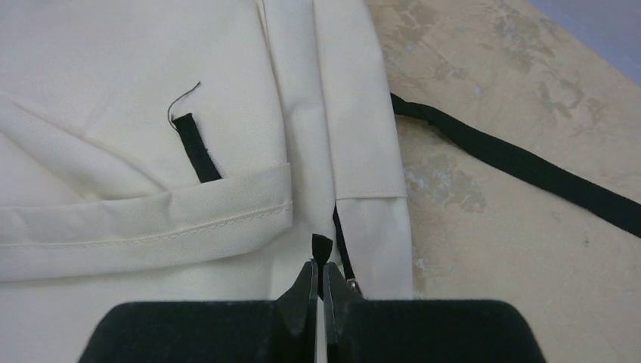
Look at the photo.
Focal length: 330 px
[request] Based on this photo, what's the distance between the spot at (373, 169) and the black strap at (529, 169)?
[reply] About 15.5 cm, straight-line.
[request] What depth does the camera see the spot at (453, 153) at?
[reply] 28.1 cm or so.
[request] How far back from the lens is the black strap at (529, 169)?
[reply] 27.0 cm or so.
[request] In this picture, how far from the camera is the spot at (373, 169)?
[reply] Looks like 20.3 cm.
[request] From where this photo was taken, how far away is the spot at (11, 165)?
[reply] Close to 18.8 cm.
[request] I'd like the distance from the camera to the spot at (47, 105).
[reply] It's about 20.5 cm away.
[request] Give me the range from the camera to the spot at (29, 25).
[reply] I'd estimate 22.9 cm.
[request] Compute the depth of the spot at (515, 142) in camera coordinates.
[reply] Maybe 27.9 cm.
